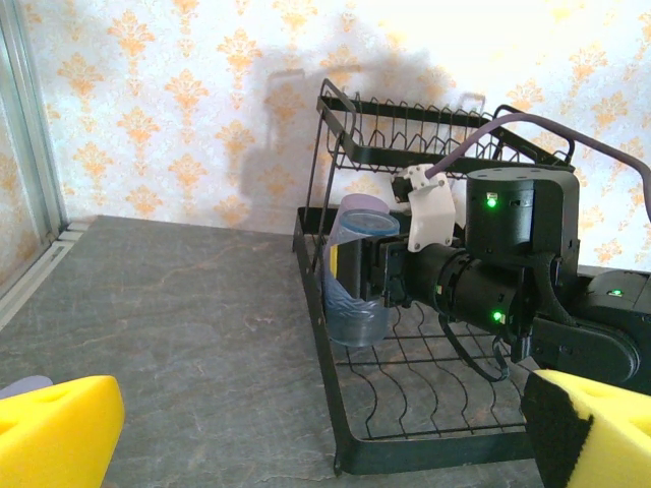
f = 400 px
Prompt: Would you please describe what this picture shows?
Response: A black robot arm with green lights reaches toward cups in a dark two-level dish rack on a grey surface, with orange-patterned wallpaper behind.

Prompt: How far apart are the point at (465, 348) and the light blue cup at (356, 316) in real space, point to point?
Response: approx. 17.2 cm

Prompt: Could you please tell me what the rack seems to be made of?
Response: Dark metal wire

Prompt: Estimate the distance that separates the point at (56, 116) and the dish rack at (448, 133).
Response: approx. 58.8 cm

Prompt: Determine whether the point at (56, 116) or the point at (465, 348) is closer to the camera.
Response: the point at (465, 348)

Prompt: Which lies at a shorter distance from the camera: the dish rack at (448, 133) or the light blue cup at (356, 316)?
Response: the light blue cup

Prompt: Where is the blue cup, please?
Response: The blue cup is in the dish rack, next to a pale purple cup.

